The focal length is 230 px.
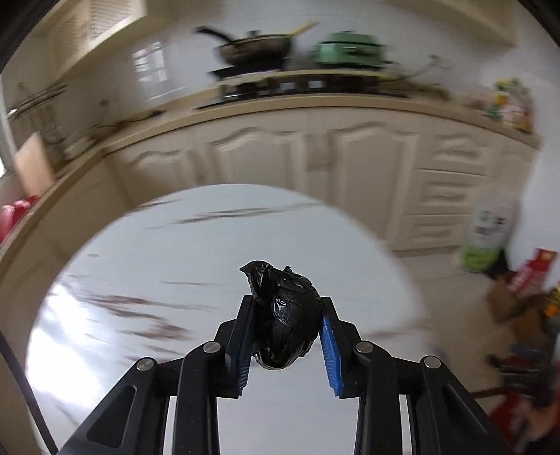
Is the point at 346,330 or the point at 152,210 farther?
the point at 152,210

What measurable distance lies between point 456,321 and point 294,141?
3.779 ft

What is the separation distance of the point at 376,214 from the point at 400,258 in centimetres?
35.9

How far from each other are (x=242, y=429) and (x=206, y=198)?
442mm

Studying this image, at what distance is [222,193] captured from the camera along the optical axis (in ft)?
1.66

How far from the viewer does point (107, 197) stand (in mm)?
753

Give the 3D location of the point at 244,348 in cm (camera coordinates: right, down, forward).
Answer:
(-1.3, 4.4, 7.7)

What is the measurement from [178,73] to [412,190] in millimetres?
1432

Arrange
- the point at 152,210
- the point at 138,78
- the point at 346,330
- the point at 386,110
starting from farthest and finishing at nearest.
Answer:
1. the point at 138,78
2. the point at 386,110
3. the point at 152,210
4. the point at 346,330

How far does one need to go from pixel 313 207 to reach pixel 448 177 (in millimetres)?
877

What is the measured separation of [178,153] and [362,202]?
2.706 ft

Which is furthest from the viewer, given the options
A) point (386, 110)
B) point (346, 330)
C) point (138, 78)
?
point (138, 78)

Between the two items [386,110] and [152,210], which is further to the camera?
[386,110]

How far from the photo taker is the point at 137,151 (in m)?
0.85

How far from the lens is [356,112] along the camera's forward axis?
74.6 cm

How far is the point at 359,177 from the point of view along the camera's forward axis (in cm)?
93.5

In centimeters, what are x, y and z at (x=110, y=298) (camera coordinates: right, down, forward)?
(-29.5, 11.9, 31.7)

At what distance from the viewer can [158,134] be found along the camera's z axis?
80.7cm

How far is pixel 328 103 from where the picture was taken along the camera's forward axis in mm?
743

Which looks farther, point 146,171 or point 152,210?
point 146,171

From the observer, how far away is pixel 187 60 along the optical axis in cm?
104.4

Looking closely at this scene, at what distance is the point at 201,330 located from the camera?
27.4 centimetres

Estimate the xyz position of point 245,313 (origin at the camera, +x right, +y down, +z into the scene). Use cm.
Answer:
(-1.5, 3.6, 9.5)
